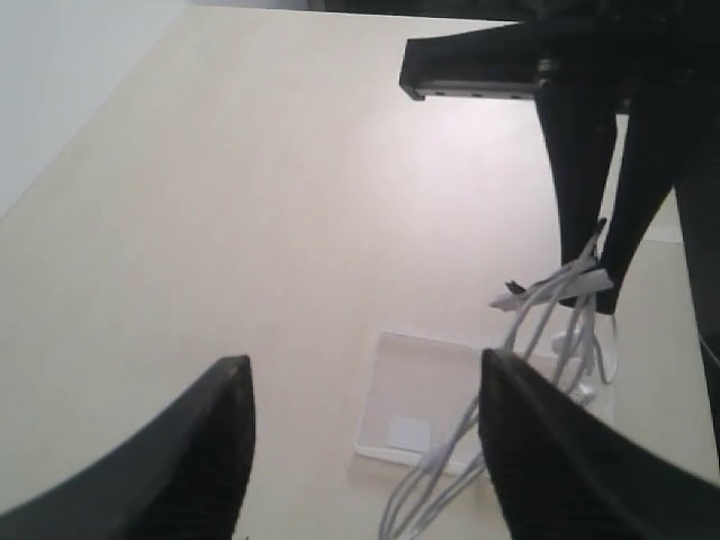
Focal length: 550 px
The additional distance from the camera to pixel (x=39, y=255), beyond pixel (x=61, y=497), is 50 cm.
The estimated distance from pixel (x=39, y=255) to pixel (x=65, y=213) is 6 cm.
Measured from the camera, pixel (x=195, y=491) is 8 cm away.
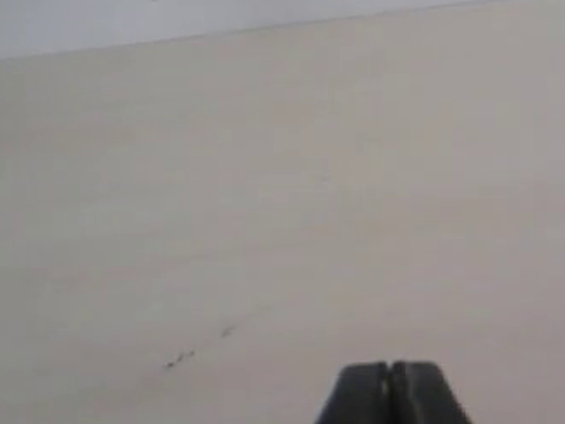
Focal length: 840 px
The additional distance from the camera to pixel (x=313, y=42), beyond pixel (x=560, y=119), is 13 cm.
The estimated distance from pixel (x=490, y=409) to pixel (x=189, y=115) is 30 cm.
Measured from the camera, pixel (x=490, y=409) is 33 cm away.
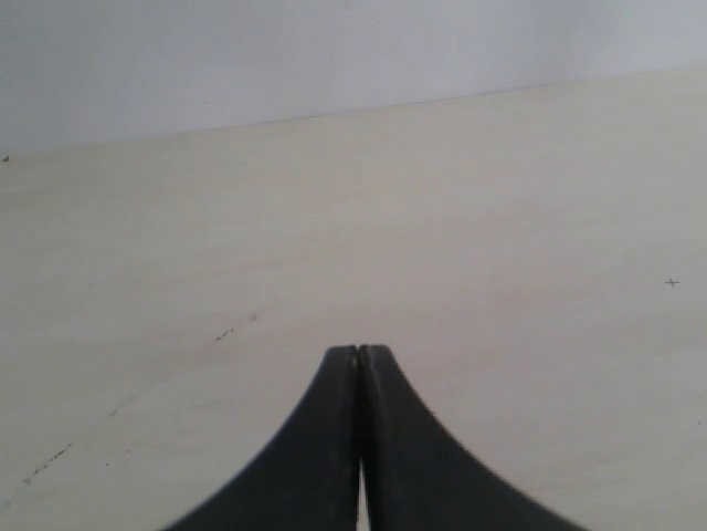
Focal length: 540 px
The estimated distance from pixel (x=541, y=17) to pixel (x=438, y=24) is 13 cm.
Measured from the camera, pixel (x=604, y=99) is 66 cm away.
